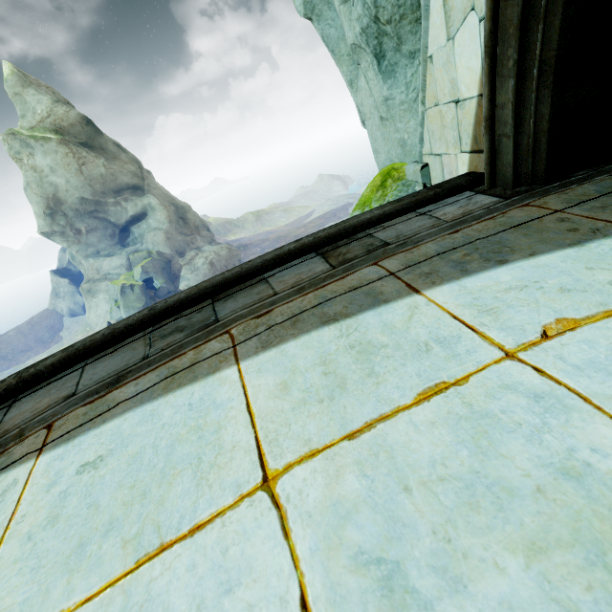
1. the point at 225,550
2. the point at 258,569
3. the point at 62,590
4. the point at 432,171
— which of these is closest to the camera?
the point at 258,569

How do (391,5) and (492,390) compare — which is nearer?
(492,390)

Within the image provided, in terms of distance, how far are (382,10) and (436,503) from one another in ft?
15.8

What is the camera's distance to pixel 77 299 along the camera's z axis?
159 feet

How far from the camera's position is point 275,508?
2.64 feet

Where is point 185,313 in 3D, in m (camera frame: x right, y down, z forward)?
(-0.91, 0.05, 2.33)

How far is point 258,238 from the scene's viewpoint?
200 ft

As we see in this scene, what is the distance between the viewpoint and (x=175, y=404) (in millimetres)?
1360

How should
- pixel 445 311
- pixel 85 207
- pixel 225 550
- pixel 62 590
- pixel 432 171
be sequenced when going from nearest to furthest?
pixel 225 550 → pixel 62 590 → pixel 445 311 → pixel 432 171 → pixel 85 207

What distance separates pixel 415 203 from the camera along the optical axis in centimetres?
251

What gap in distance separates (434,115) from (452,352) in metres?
2.85

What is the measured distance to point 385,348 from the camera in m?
1.20

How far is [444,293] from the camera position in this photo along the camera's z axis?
138cm

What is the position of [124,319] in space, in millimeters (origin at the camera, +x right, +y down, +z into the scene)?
(-1437, 110, 2426)

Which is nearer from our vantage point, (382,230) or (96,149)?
(382,230)

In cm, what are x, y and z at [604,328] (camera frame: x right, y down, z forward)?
(91, 7, 93)

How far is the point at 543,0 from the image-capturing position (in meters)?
1.59

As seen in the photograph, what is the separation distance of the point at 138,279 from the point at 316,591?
3622 cm

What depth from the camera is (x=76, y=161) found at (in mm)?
33406

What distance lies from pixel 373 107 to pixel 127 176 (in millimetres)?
40145

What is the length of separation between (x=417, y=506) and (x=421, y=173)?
3531 mm

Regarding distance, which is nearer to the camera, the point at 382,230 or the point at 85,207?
the point at 382,230

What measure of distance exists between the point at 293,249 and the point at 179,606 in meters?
2.16
